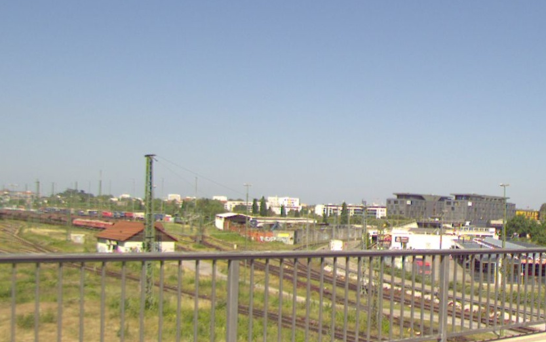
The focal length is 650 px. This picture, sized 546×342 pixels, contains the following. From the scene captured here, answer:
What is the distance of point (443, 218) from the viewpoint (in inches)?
2836

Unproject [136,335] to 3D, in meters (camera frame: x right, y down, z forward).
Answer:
(-10.09, 12.04, 50.98)

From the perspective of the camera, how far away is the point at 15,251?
440 centimetres

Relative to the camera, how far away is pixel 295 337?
46.6m

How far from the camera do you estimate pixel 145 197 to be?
62387 mm

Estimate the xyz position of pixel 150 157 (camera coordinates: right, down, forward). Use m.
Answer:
(-10.81, -1.01, 62.54)

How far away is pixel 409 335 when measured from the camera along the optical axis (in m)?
51.9

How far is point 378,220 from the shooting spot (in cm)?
5534

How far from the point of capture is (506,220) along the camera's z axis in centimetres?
5098

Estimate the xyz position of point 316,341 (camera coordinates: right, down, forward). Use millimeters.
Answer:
(3018, 11303, 44639)

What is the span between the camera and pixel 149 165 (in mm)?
62750

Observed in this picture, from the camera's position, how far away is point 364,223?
252ft
